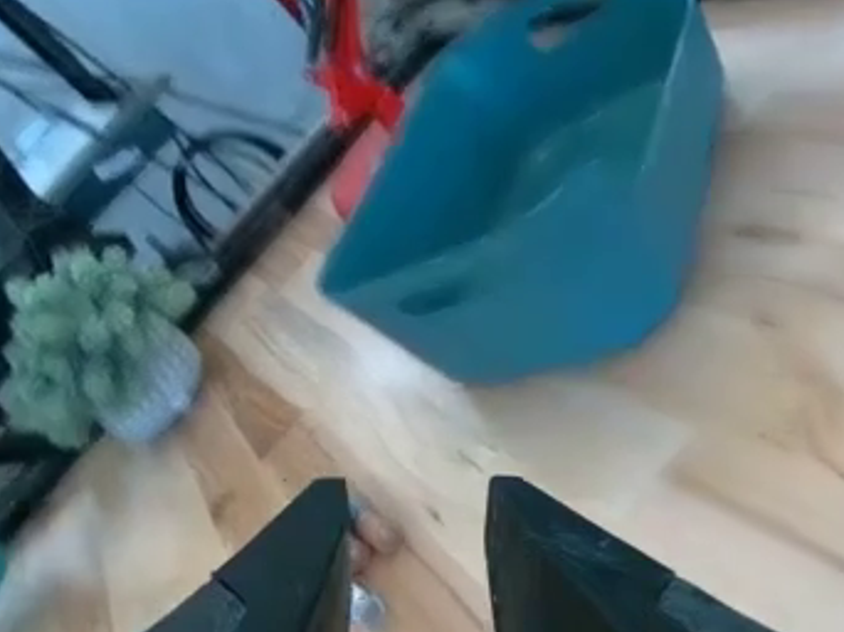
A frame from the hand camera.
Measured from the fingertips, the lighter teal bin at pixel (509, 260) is 7.6 inches away.
